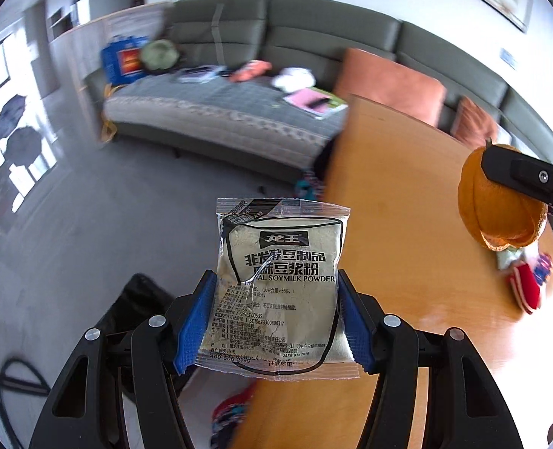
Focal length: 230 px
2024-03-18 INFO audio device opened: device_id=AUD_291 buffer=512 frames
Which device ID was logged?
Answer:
AUD_291
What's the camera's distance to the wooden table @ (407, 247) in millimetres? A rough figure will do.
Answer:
approx. 233 millimeters
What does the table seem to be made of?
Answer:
Brown wood
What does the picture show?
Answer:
A black gripper holds a clear packet of soymilk powder beside a wooden table, with a grey sofa in the background.
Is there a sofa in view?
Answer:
Yes, there is a sofa in the background.
